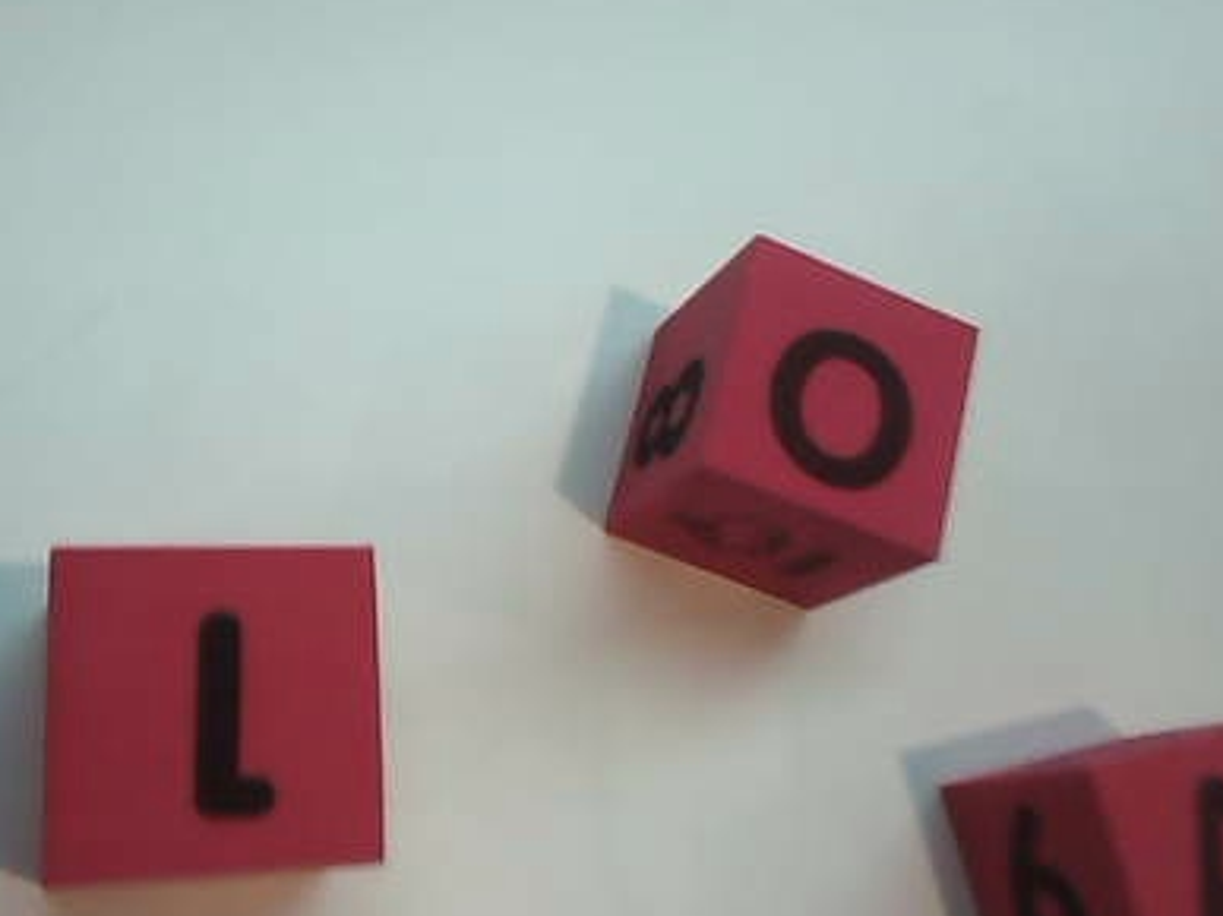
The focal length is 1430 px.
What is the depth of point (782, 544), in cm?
28.3
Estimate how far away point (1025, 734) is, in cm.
32.2
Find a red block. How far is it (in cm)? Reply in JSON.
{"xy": [1158, 879], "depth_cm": 26.3}
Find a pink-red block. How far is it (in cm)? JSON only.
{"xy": [801, 405], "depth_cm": 27.0}
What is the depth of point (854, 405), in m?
0.273
